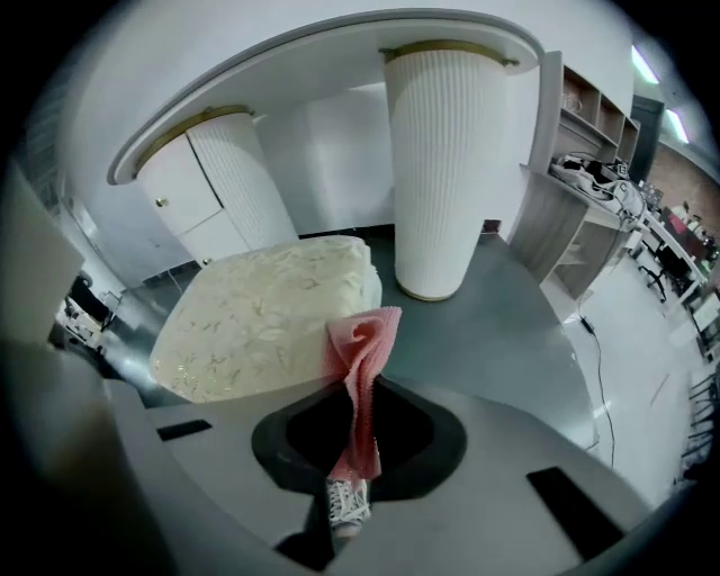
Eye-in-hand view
1. How far into the scene is the spot at pixel (x=387, y=287), counting from the camera (cm)? Leave out the unit.
70.2
2. What's the range from the camera to the spot at pixel (x=233, y=163) (cm)? Leave out the unit.
31.4
3. How far is the spot at pixel (x=387, y=287) to the spot at pixel (x=302, y=235) (cm)? Leave out the unit.
61.0
4. From where this photo was taken, how far away is the spot at pixel (x=455, y=276) (cm)? Leave out the unit.
52.6
5. Which would the camera see as farther away: the spot at pixel (x=456, y=356) or the spot at pixel (x=330, y=203)?
spot at pixel (x=330, y=203)
